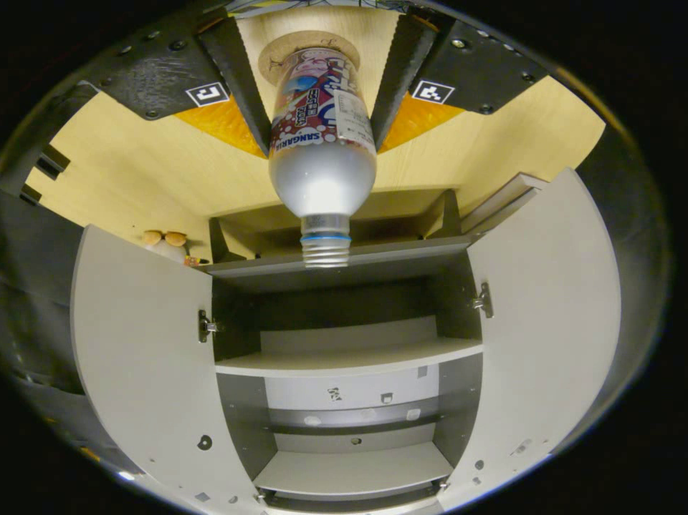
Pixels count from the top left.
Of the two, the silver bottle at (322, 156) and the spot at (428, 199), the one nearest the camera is the silver bottle at (322, 156).
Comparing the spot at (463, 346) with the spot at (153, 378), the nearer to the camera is the spot at (153, 378).
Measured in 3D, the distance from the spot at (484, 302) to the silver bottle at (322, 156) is 32 cm.
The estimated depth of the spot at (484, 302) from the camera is 29 cm.
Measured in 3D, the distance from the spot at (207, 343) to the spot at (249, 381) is 23 cm.
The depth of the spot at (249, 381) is 43 cm.
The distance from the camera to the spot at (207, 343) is 29 cm.
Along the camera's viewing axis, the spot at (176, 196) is 28 cm out.
